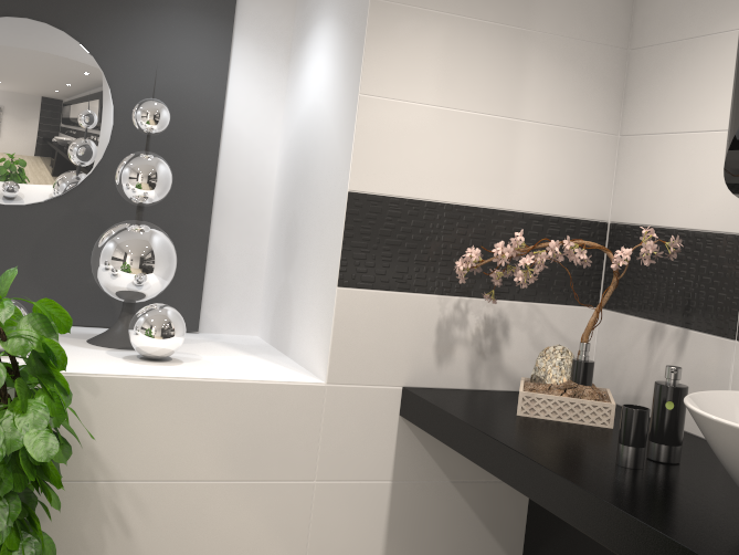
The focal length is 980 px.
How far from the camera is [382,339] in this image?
2.90m

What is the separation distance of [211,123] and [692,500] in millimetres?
2159

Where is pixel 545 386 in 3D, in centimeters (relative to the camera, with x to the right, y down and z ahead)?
(49, 30, 275)

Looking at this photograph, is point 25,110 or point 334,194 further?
point 25,110

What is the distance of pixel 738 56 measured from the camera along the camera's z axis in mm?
2267

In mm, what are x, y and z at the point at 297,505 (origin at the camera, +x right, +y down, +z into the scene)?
(-203, 648, 2866)

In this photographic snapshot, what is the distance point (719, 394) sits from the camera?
6.76ft

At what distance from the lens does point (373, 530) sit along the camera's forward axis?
116 inches

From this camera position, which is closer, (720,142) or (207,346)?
(720,142)

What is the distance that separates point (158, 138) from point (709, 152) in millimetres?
1847

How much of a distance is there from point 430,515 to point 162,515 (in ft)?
2.61

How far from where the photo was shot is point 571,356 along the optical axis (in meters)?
2.81

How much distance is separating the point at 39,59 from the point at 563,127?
68.0 inches

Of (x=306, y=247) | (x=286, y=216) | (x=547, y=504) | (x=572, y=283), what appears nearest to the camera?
(x=547, y=504)

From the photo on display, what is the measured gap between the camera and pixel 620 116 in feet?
10.2

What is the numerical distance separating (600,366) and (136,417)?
1.43 metres

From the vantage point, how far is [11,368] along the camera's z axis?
2.44 m

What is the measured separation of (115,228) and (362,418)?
97 centimetres

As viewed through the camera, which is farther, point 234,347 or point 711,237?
point 234,347

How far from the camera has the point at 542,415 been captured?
2679 mm

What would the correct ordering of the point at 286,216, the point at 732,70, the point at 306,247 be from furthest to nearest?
the point at 286,216 > the point at 306,247 > the point at 732,70

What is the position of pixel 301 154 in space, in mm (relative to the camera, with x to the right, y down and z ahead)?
(-232, -418, 3316)

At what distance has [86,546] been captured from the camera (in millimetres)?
2678
